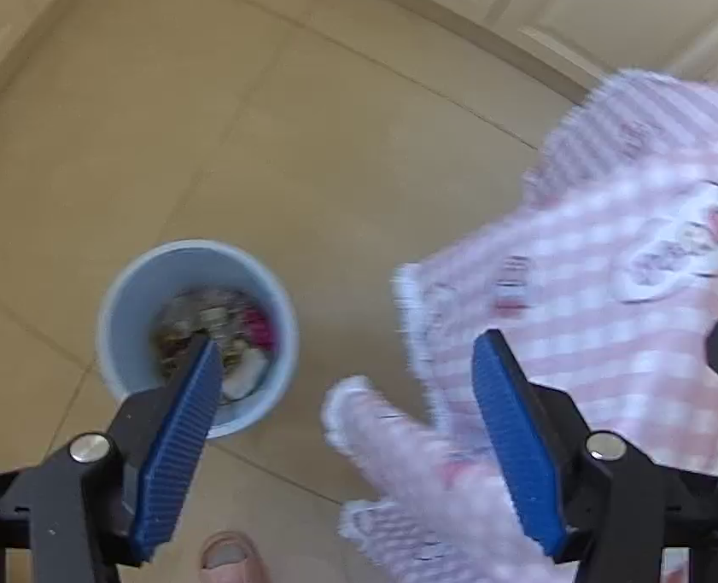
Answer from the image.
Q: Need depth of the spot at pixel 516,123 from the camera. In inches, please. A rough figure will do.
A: 40 in.
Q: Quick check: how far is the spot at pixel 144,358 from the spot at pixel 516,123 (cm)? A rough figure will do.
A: 84 cm.
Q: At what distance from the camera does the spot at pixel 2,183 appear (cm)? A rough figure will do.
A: 82 cm.
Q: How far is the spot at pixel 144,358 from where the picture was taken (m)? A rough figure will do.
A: 0.74 m.
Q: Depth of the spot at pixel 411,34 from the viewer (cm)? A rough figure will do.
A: 101 cm.
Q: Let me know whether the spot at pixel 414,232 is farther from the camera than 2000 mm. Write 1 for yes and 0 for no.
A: 0
